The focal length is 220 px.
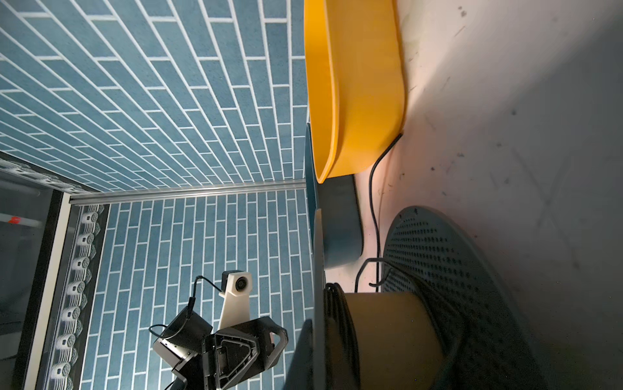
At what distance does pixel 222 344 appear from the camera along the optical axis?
295mm

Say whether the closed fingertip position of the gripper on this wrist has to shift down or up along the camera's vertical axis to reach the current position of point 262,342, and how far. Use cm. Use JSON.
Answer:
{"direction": "down", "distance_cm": 14.2}

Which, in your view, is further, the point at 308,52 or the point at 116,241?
the point at 116,241

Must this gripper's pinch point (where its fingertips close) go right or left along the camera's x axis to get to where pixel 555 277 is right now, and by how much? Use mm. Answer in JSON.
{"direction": "right", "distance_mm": 96}

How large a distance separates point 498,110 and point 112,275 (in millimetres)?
1127

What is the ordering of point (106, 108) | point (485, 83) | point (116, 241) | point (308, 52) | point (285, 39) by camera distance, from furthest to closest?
point (116, 241) → point (106, 108) → point (285, 39) → point (308, 52) → point (485, 83)

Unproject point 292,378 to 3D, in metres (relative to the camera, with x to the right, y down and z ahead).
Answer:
(-0.007, 0.048, 0.064)

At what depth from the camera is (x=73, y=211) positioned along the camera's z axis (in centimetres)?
85.3

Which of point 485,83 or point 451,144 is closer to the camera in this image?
point 485,83

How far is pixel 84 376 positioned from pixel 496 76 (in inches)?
47.09

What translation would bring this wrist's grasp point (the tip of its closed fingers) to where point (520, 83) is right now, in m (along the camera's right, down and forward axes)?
(0.090, -0.100, 0.001)

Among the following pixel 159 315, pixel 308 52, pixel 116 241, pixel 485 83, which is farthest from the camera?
pixel 116 241

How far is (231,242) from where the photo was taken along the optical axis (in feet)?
2.84

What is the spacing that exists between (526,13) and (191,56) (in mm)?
452

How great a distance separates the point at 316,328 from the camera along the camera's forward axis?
0.07 meters

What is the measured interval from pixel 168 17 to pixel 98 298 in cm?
92.0

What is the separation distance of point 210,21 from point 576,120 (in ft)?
1.41

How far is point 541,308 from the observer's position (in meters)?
0.09

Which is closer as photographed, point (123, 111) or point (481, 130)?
point (481, 130)

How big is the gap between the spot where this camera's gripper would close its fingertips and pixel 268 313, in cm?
80.2

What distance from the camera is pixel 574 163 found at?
0.259 feet

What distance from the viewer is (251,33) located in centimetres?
35.8

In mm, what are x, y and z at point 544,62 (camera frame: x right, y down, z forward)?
(89, -52, 86)

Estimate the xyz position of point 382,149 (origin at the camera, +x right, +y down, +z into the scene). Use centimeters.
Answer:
(6.4, -4.9, 21.2)

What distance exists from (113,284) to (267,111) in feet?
2.71

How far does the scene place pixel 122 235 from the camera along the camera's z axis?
0.84 meters

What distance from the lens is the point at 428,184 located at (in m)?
0.16
